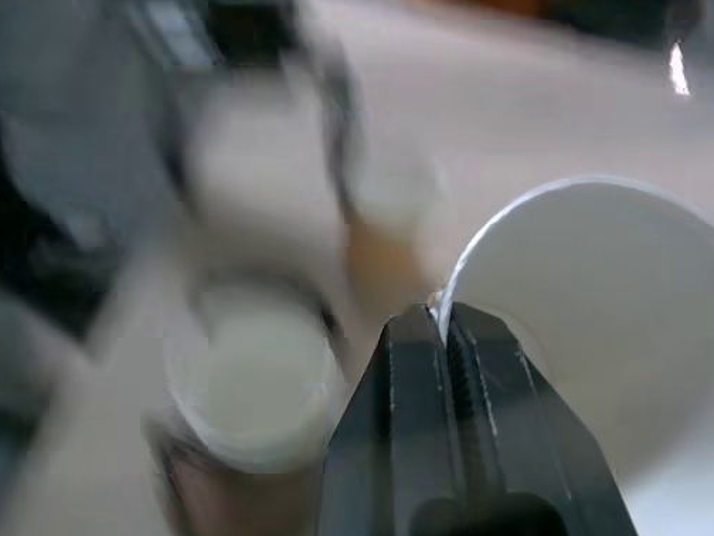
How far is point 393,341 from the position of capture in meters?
0.077

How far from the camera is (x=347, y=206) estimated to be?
1.156ft

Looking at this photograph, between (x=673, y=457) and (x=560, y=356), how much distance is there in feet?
0.119

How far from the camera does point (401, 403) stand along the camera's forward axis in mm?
66

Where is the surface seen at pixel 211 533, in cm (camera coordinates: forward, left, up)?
(27.7, 7.1, -13.1)

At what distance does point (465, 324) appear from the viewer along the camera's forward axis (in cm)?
8.0

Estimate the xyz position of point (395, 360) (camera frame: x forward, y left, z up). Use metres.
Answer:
(0.073, -0.005, -0.012)

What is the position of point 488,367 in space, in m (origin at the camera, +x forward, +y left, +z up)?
(0.070, -0.017, -0.013)

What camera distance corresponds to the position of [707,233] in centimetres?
9.3

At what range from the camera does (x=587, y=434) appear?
0.208 ft

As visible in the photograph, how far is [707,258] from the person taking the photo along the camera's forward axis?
0.097m

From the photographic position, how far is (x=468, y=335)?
0.252 feet

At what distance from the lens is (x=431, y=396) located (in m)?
0.067
